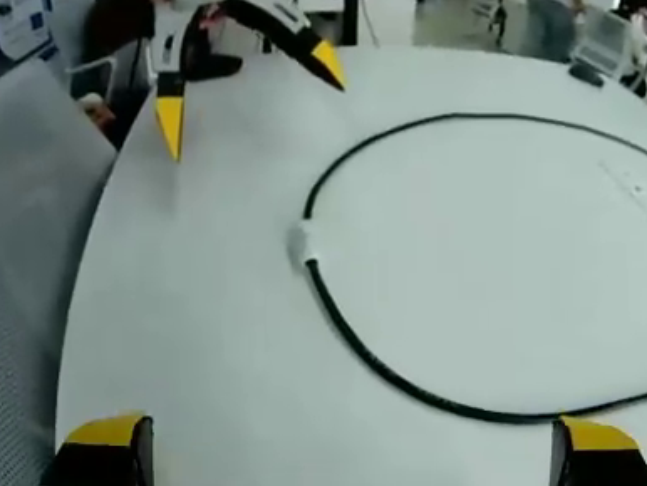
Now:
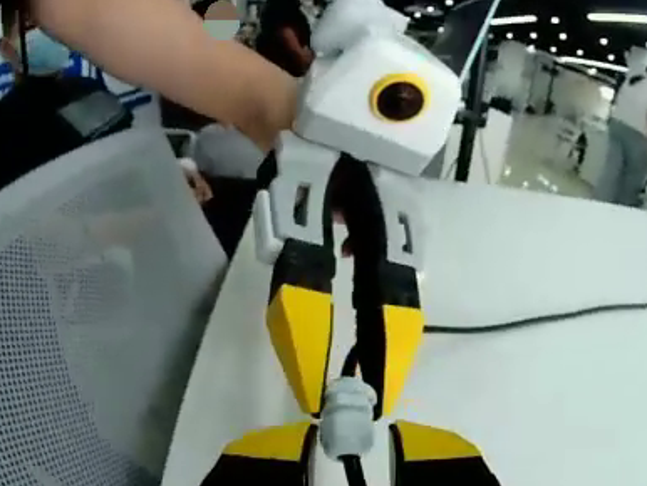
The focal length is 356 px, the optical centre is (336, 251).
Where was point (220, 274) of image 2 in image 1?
[112, 162]
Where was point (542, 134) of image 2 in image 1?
[460, 12]
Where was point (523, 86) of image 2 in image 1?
out of view
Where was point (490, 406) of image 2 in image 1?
[354, 217]
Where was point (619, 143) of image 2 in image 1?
[539, 14]
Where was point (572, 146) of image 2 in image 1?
[491, 20]
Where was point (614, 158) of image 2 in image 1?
[535, 28]
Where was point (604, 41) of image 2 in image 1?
out of view
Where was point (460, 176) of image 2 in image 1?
[347, 41]
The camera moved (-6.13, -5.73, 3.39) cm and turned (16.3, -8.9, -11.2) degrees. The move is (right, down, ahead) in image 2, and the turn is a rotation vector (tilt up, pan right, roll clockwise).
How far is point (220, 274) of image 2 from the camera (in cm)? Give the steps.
Match in image 1: (112, 162)
Lens distortion: too large to triangulate
Depth by eye ~ 37.3 cm
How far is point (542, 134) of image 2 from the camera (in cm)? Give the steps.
Match in image 1: (460, 12)
Lens distortion: too large to triangulate
Depth by eye ~ 454.6 cm
